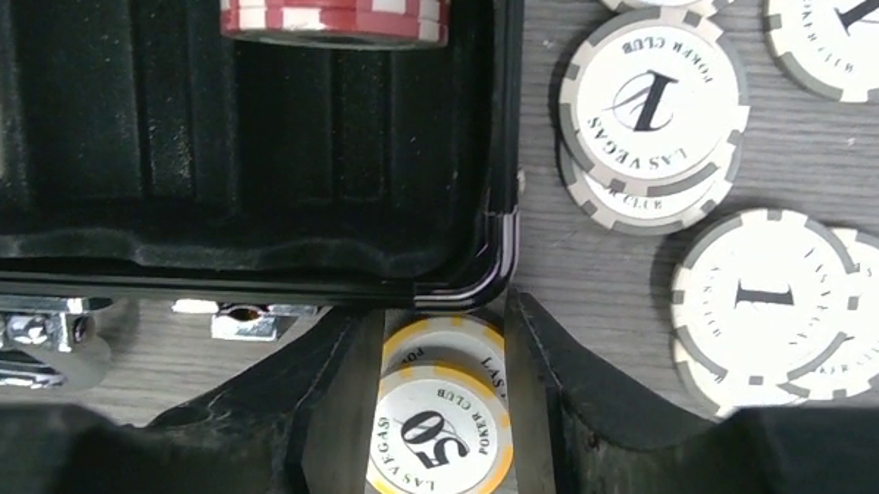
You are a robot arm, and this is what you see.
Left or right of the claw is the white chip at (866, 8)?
right
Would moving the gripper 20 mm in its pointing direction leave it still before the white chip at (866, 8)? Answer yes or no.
yes
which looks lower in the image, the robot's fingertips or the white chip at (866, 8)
the robot's fingertips
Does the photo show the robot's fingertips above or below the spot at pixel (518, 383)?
above
